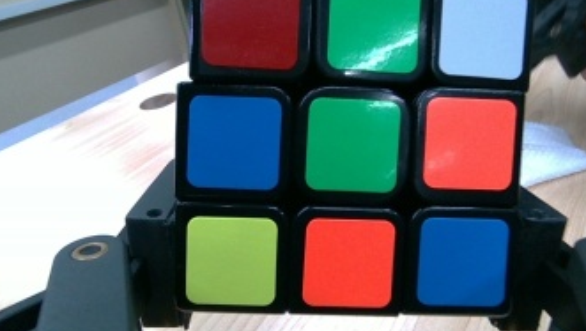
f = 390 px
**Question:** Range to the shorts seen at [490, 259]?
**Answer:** can't see any shorts

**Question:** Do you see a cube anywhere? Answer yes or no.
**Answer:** yes

